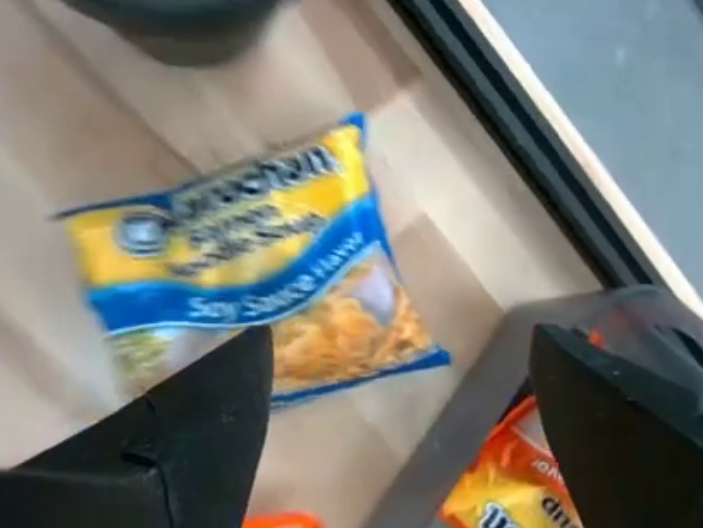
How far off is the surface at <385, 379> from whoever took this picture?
about 27.3 cm
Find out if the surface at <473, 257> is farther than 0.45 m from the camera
nope
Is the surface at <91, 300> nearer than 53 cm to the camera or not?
yep
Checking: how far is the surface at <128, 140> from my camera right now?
about 25.3 cm
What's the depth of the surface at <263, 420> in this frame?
about 9.8 cm
